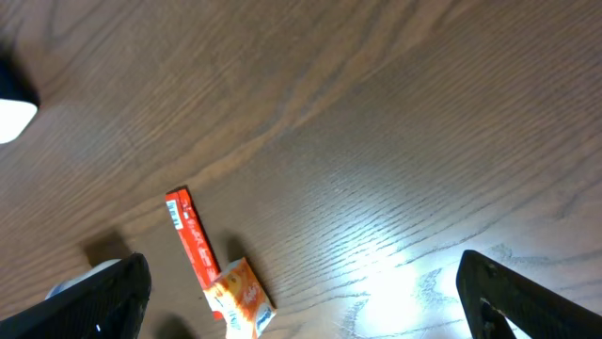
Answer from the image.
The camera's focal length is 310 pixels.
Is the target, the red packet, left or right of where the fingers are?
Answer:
Left
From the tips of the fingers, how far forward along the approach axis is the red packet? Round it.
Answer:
About 21 centimetres
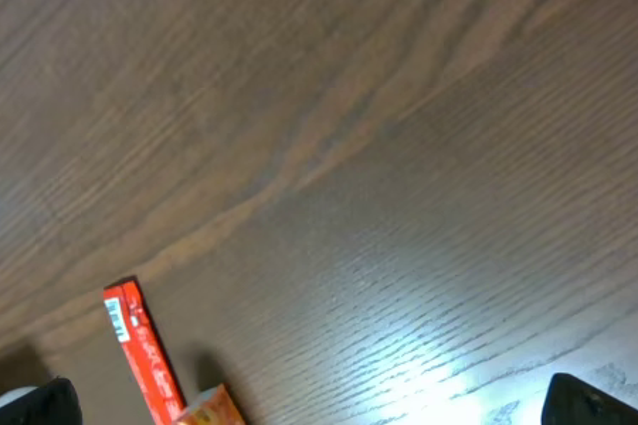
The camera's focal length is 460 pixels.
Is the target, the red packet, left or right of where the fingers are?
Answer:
Left
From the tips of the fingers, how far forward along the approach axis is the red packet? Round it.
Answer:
About 21 centimetres
